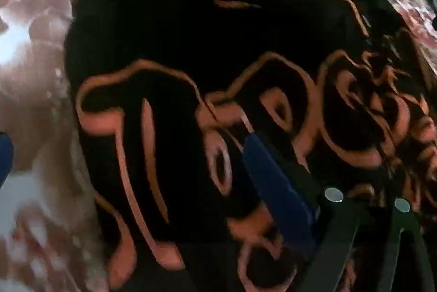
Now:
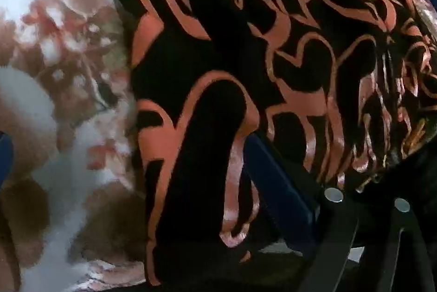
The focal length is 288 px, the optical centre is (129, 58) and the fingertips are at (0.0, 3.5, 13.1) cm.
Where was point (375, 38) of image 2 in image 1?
[375, 185]
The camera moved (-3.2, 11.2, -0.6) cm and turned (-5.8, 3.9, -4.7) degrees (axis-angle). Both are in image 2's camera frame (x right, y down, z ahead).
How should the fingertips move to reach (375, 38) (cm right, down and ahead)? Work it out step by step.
Match in image 1: (375, 185)
Lens distortion: too large to triangulate
Estimated depth ~ 17.1 cm
Right of the camera ~ 20.3 cm
Down from the camera ~ -1.6 cm
From the fingertips = (right, down, depth) - fingertips = (20.3, -1.6, 17.1) - (0.0, 3.5, 13.1) = (20.3, -5.1, 4.0) cm
Between the fingers? no
